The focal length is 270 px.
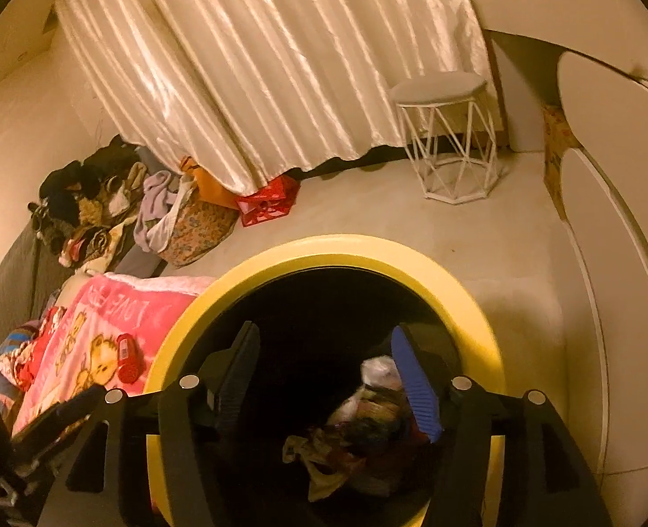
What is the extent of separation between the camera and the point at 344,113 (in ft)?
3.609

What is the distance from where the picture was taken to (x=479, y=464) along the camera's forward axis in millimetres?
42

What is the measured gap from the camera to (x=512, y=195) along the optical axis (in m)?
0.832

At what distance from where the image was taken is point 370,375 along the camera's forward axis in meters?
0.276

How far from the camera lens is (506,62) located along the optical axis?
2.177 ft

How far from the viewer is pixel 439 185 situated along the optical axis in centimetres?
101.8

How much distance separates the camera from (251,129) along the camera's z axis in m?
1.264

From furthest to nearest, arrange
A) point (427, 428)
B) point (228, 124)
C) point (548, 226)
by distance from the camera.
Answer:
point (228, 124), point (548, 226), point (427, 428)

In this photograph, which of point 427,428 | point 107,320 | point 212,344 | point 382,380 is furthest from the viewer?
point 107,320

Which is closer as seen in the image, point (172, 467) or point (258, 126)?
point (172, 467)

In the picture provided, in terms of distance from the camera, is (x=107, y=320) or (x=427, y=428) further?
(x=107, y=320)

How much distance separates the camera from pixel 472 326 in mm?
135

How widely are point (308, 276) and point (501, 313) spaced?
0.616m

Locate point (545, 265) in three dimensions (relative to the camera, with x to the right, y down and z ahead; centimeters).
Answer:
(65.7, 0.9, 61.3)

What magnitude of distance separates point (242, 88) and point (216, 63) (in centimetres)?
19.8

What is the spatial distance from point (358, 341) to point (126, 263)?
1.748 m

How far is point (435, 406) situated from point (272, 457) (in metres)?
0.292

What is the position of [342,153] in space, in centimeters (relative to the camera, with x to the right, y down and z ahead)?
(9.0, -53.7, 126.1)

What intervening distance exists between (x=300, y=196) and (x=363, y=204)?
43.6 cm

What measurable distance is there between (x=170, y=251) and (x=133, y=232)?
0.912 ft

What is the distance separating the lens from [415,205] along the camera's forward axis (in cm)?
102.9

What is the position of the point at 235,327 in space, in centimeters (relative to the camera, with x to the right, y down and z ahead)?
(-8.8, 6.4, 25.8)

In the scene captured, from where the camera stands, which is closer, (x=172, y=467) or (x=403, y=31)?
(x=172, y=467)
